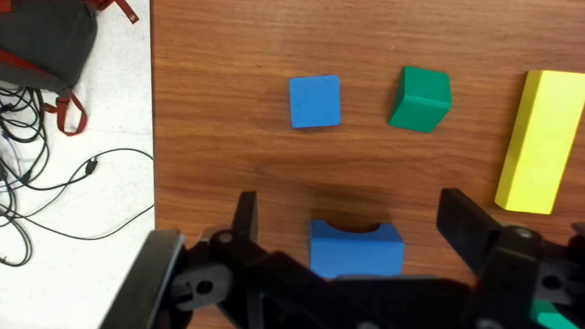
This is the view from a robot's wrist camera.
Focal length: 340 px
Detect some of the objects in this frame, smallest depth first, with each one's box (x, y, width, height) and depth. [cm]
- blue cube block: [289, 75, 51, 53]; 19.7 cm
- yellow rectangular block: [495, 71, 90, 143]; 20.1 cm
- green block: [388, 66, 64, 67]; 20.4 cm
- blue cube block: [310, 220, 94, 58]; 21.5 cm
- black backpack: [0, 0, 138, 136]; 84.7 cm

